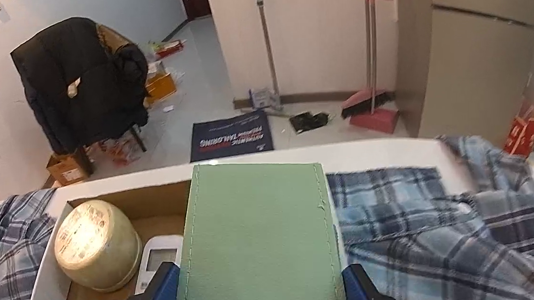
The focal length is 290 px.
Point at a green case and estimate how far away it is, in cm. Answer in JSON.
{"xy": [260, 286], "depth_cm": 11.3}
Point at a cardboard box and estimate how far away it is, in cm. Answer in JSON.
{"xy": [68, 169], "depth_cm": 149.9}
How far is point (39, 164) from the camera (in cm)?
152.7
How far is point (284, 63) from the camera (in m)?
1.442
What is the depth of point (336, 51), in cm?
134.3
